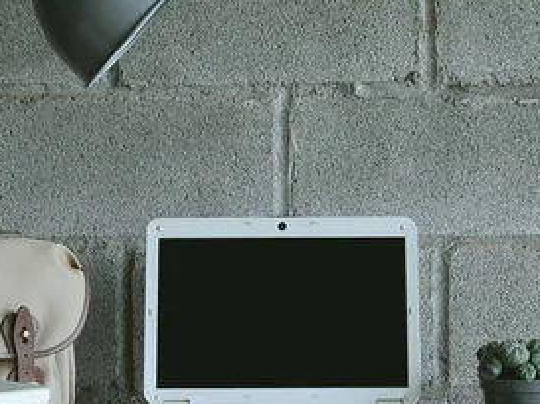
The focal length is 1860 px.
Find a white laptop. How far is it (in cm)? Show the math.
Position in the image: (283, 345)
Opposite edges: (145, 353), (418, 337)
Span in the image = √((418 - 145)² + (353 - 337)²) = 273 px
Real span ≈ 29.6 cm
Distance from the camera = focal length · real span / span in the image = 1860 · 29.6 / 273 = 201.7 cm
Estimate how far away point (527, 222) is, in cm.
214.6
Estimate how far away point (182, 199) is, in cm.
214.7
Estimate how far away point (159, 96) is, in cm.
214.3
